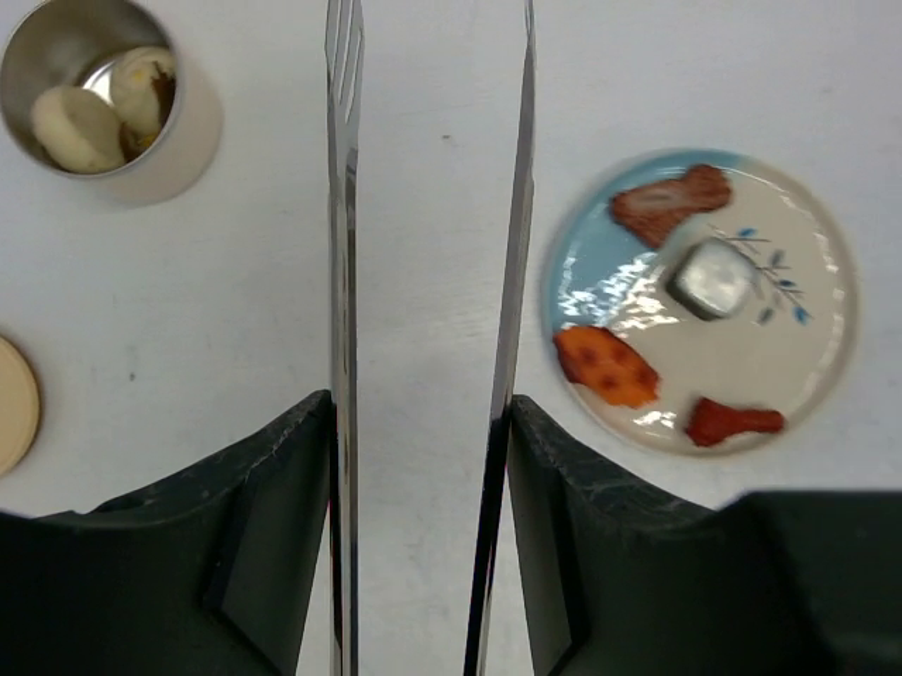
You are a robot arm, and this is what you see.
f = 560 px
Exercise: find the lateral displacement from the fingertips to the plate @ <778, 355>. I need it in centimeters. right: 23.2 centimeters
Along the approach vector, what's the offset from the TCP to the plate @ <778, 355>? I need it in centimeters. roughly 14.7 centimeters
